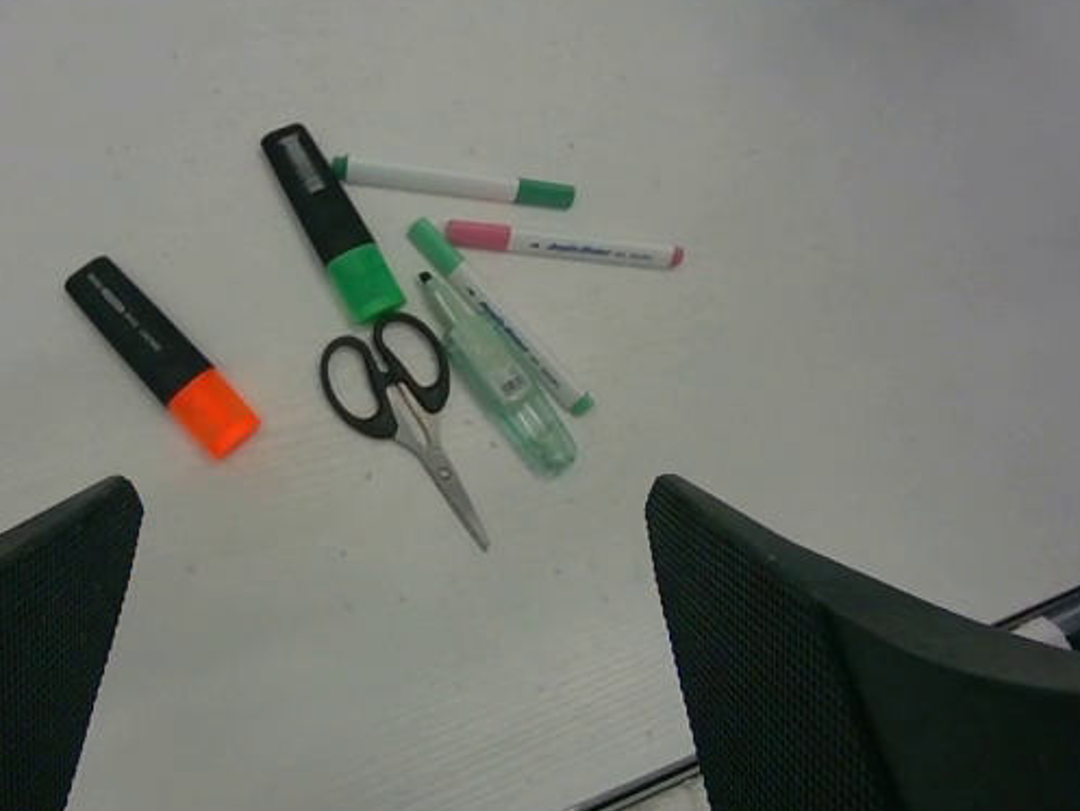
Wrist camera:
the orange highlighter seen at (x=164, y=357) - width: 0.025 m
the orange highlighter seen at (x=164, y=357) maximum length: 0.103 m
